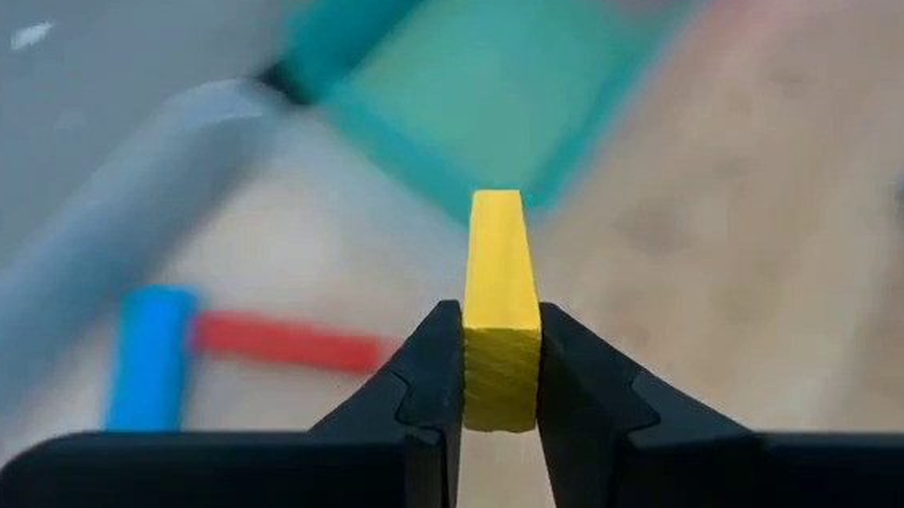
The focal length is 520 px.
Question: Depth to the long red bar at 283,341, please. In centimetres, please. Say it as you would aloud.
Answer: twenty-two centimetres

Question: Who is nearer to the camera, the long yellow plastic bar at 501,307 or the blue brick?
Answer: the long yellow plastic bar

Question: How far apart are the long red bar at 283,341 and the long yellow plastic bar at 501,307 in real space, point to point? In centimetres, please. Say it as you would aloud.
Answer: fifteen centimetres

